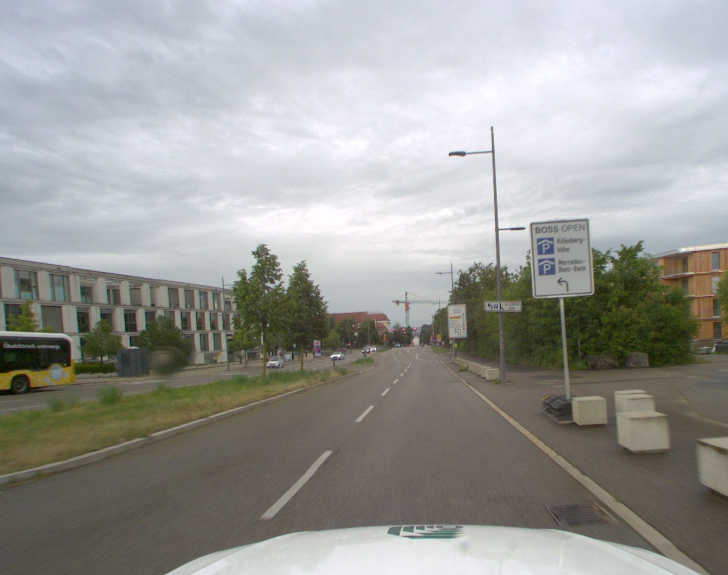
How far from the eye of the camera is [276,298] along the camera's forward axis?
23034mm

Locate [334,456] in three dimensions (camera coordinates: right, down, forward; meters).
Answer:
(-0.41, 2.49, 6.71)

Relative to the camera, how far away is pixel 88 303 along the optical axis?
258 feet

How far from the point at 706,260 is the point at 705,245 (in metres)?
2.08

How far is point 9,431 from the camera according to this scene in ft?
31.2

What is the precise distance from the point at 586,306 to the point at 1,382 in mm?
30593

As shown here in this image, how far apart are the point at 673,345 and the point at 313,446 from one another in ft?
69.4

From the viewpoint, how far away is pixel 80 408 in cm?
1370

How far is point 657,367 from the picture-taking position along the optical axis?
62.3 feet

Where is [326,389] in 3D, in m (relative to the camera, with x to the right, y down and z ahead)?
(-1.45, 4.17, 18.96)

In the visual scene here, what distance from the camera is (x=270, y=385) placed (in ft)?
63.0

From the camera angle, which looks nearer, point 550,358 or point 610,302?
point 610,302

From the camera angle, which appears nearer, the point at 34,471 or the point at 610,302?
the point at 34,471

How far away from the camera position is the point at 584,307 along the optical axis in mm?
22120

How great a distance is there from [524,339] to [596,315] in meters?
7.49

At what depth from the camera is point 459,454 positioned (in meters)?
6.52

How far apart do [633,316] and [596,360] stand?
2.71 m

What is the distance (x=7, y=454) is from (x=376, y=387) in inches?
523

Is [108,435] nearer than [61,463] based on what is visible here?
No

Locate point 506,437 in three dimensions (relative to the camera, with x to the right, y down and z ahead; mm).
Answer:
(2509, 2564, 7544)

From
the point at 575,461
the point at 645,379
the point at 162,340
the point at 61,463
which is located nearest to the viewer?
the point at 575,461

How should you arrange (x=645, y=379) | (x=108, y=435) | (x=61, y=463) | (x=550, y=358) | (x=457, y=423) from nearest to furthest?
(x=61, y=463) → (x=108, y=435) → (x=457, y=423) → (x=645, y=379) → (x=550, y=358)

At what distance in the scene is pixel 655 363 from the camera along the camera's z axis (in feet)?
68.2
